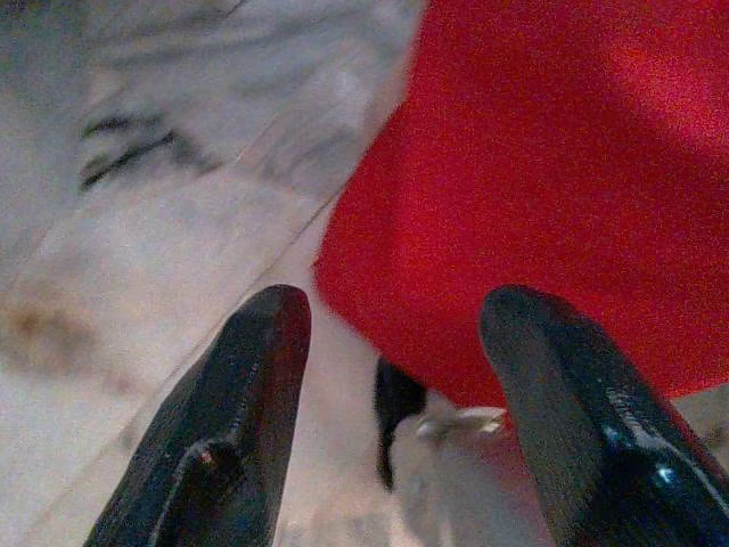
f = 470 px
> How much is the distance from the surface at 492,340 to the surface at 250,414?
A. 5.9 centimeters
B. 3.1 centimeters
A
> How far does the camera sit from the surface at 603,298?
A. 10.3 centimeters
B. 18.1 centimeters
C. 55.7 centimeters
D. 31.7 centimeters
D
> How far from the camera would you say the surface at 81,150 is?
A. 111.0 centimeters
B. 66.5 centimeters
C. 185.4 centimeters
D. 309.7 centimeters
B
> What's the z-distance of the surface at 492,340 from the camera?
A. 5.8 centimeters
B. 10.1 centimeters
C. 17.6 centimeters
B
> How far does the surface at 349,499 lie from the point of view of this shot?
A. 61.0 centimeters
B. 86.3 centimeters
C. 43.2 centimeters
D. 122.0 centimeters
A
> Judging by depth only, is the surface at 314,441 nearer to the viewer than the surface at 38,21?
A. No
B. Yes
B
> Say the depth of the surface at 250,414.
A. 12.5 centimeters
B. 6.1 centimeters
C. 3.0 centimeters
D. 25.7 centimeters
B
